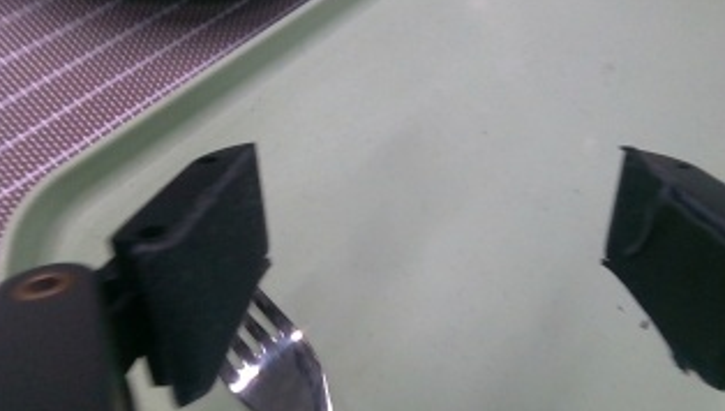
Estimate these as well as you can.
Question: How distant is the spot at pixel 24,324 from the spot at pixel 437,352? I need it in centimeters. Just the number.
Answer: 10.9

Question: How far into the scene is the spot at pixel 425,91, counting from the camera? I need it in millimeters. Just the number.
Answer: 182

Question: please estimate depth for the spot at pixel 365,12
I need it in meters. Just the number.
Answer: 0.189

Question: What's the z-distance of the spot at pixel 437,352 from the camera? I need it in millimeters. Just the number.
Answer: 150

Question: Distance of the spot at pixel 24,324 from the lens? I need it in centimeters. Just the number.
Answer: 6.8

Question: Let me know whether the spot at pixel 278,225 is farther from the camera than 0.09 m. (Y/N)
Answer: Y

